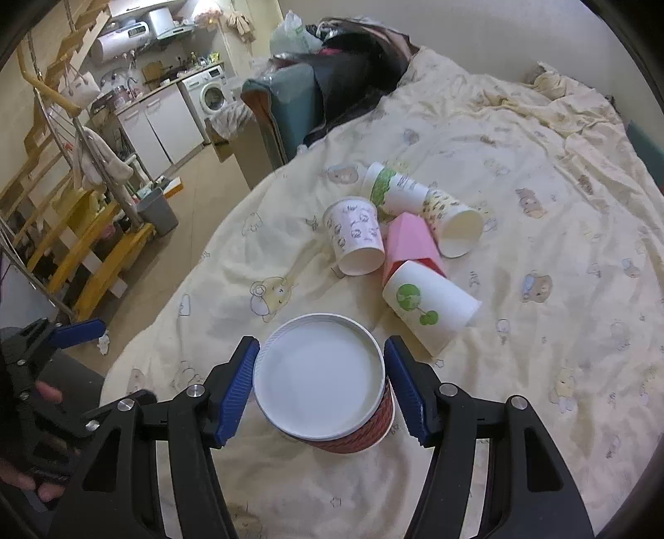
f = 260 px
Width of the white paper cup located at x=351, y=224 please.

0.055 m.

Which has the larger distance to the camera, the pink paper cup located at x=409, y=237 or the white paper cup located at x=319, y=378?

The pink paper cup.

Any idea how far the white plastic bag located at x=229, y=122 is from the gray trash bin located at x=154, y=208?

0.867 m.

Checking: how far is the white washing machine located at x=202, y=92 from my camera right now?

1.891 m.

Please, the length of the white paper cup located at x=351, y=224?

0.092 m.

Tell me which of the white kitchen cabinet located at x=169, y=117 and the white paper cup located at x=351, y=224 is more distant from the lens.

The white kitchen cabinet.

